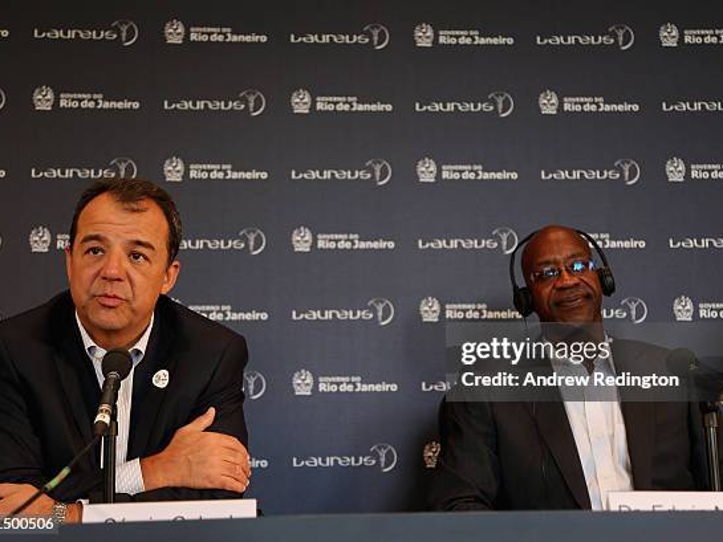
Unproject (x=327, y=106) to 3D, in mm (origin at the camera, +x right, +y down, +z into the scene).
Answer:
(-166, -793, 4397)

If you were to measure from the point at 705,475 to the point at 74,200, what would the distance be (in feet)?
9.57

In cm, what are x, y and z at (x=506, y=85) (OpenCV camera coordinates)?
(71, -91, 445)

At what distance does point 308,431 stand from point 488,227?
4.18ft

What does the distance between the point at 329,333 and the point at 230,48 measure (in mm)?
1460

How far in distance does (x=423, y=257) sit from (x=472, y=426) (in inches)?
52.8

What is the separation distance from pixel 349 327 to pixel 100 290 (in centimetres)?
165

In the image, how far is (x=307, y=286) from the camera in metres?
4.25

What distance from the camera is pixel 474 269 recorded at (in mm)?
4275

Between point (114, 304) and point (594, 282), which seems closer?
point (114, 304)

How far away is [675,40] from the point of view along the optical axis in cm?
451

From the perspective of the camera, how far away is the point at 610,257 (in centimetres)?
429

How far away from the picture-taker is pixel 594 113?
4443 millimetres

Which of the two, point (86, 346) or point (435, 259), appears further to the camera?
point (435, 259)

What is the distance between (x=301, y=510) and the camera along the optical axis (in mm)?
4039

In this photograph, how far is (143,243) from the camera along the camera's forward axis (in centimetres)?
280

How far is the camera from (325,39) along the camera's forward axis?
445 cm

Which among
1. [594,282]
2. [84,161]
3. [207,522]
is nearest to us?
[207,522]

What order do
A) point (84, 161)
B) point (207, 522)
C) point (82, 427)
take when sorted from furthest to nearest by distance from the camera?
point (84, 161), point (82, 427), point (207, 522)

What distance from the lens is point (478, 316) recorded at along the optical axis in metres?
4.23

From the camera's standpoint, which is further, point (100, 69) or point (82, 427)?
point (100, 69)

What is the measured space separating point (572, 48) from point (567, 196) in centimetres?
76

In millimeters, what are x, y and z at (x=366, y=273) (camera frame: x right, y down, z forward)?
(25, 12, 4262)
